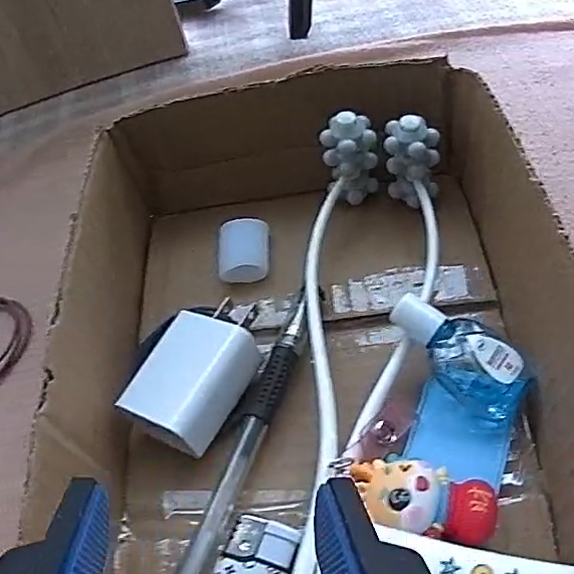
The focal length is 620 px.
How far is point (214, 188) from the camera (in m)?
0.29
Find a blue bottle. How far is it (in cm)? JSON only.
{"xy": [476, 365], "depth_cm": 19.5}
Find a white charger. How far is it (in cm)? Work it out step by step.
Location: (186, 388)
Opposite edges: (153, 437), (231, 320)
Span in the image = sqrt((231 - 153)^2 + (437 - 320)^2) = 141 px
True span: about 5.1 cm
Distance from the camera = focal length * true span / span in the image = 620 * 5.1 / 141 = 22.4 cm
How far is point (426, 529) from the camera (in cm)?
17.1
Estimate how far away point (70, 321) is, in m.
0.22
